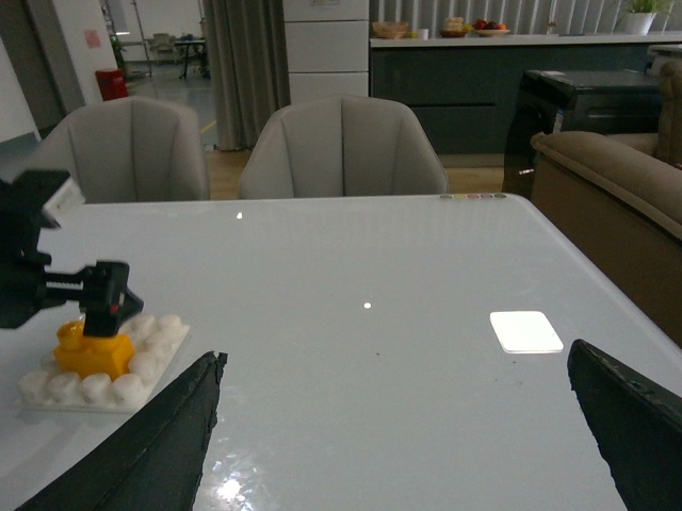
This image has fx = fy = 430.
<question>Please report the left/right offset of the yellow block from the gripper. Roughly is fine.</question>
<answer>left 263 mm</answer>
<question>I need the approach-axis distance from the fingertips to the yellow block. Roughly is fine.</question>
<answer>about 233 mm</answer>
